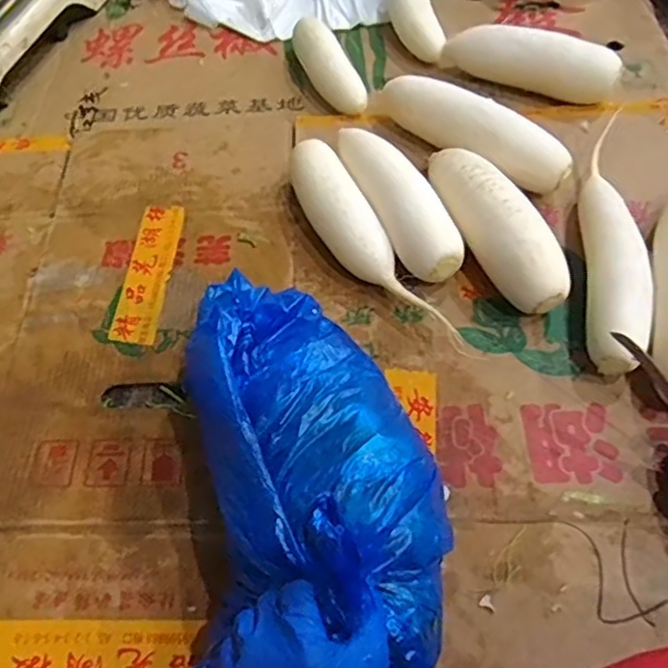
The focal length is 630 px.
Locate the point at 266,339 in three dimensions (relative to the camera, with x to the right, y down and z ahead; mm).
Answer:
(-58, 5, 544)

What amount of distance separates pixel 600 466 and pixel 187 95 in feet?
2.31

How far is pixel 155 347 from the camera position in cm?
65.1

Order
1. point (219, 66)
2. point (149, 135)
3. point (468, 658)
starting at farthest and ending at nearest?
1. point (219, 66)
2. point (149, 135)
3. point (468, 658)

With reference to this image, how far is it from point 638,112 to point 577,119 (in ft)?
0.25

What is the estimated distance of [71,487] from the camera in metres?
0.56

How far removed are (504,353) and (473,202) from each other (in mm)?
160

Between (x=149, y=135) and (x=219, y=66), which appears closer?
(x=149, y=135)

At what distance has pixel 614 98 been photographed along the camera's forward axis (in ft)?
2.67

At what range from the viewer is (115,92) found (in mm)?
889

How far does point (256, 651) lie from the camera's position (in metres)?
0.38

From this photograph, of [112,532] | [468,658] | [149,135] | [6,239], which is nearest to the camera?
[468,658]

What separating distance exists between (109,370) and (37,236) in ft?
0.72

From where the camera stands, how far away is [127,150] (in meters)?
0.82

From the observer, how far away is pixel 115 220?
0.74 meters

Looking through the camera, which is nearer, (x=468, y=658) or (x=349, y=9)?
(x=468, y=658)

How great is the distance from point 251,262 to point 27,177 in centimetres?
32.7

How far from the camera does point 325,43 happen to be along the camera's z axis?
2.793 ft

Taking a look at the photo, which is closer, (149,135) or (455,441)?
(455,441)

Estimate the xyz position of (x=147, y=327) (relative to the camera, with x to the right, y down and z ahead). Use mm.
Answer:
(-199, -6, 664)

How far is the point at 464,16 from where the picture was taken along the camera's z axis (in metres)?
0.98

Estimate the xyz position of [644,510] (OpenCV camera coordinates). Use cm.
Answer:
(26.5, 15.1, 54.7)

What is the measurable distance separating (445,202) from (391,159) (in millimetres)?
74
